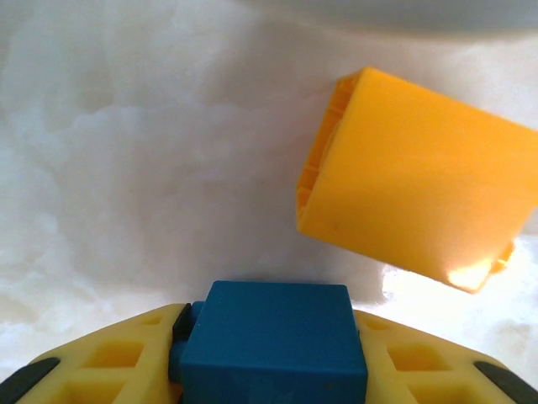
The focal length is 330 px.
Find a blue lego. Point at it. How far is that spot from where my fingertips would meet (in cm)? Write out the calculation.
Where the fingertips would meet: at (266, 325), depth: about 9.4 cm
Blue lego: at (267, 342), depth: about 7.1 cm
Forward = object depth - fingertip depth = 7.1 - 9.4 = -2.3 cm
Right of the fingertips: about 0.0 cm
Down from the fingertips: about -0.4 cm
Straight-line distance = sqrt(forward^2 + right^2 + down^2) = sqrt((-2.3)^2 + 0.0^2 + (-0.4)^2) = 2.3 cm
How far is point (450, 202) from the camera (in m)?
0.060
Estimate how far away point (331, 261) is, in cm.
10.0
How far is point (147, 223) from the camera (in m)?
0.101
